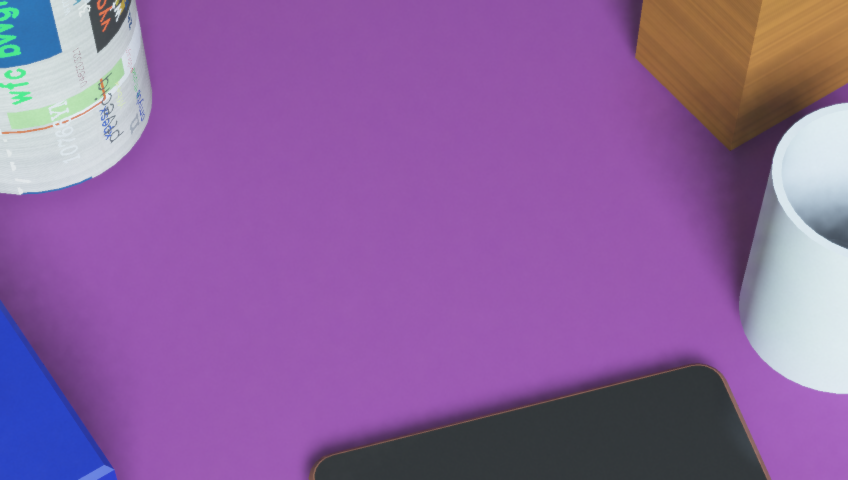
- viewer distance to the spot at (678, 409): 613 mm
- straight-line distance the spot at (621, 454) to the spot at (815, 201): 118 mm
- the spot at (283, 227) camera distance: 669 mm
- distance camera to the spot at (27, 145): 648 mm
